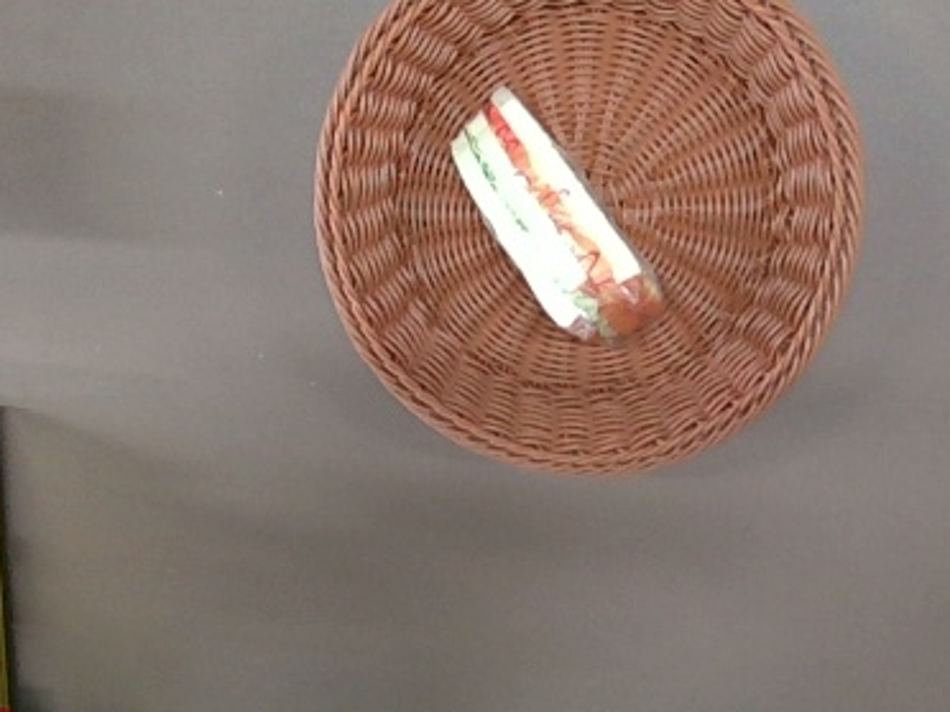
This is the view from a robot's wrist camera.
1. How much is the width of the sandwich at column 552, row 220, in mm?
The breadth of the sandwich at column 552, row 220 is about 51 millimetres.
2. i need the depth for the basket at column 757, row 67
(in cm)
The basket at column 757, row 67 is at a depth of 52.8 centimetres.
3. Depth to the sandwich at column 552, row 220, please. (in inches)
The estimated depth of the sandwich at column 552, row 220 from the camera is 19.2 inches.
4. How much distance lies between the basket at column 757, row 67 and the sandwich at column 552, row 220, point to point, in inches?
The distance from the basket at column 757, row 67 to the sandwich at column 552, row 220 is 5.8 inches.
